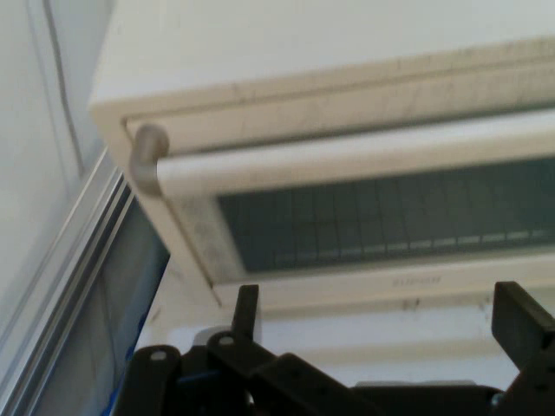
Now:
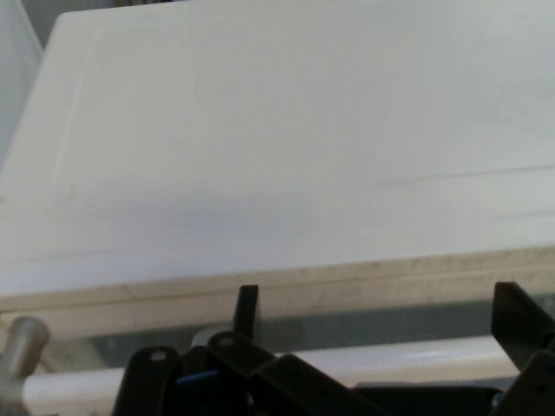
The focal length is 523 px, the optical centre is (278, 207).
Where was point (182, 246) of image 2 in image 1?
[282, 56]
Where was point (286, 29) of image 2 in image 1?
out of view
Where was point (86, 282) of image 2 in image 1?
[200, 86]
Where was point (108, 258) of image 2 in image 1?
[218, 69]
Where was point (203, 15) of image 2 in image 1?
out of view
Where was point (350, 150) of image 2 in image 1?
out of view
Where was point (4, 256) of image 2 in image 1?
[128, 74]
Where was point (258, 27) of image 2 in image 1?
out of view
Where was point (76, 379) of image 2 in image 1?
[200, 160]
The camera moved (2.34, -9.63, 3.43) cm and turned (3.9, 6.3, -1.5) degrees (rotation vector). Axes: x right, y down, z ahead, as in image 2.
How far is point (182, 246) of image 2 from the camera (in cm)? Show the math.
Same point in image 1: (282, 56)
Lens distortion: small
Corrected for the turn = (282, 56) rotated by (-3.9, -6.3, 1.5) degrees = (228, 93)
Shift in y = 93 − 246 = -153 px
Pixels from centre = 93 − 207 = -114 px
Depth = (focal length × move down − pixels from centre × move ahead) / shift = (523 × (-9.63) − (-114) × 3.43) / (-153) = (-5036.49 − (-391.02)) / (-153) = -4645.47 / (-153) = 30.4 cm
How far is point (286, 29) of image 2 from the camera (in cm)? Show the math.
Same point in image 1: out of view, so can't triangulate
Depth by eye ≈ 45.0 cm
